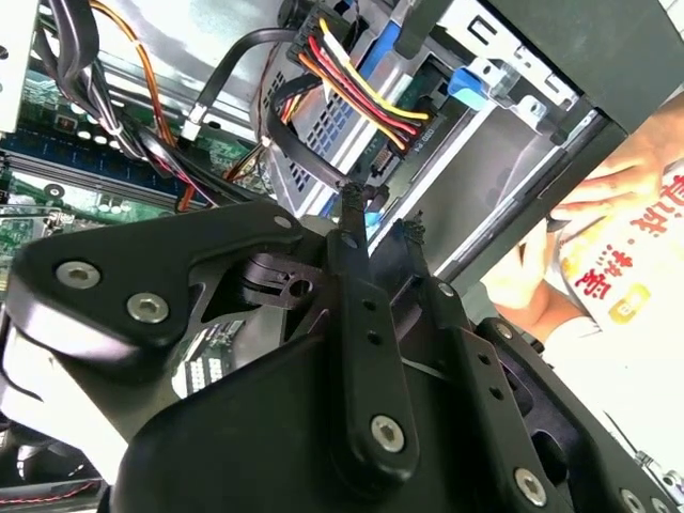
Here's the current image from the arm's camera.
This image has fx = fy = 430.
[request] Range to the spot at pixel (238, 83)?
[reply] 29.4 centimeters
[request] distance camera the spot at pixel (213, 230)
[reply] 9.1 centimeters
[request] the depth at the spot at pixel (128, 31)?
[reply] 23.5 centimeters
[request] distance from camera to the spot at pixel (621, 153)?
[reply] 40.1 centimeters
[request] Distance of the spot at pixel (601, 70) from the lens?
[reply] 16.3 centimeters
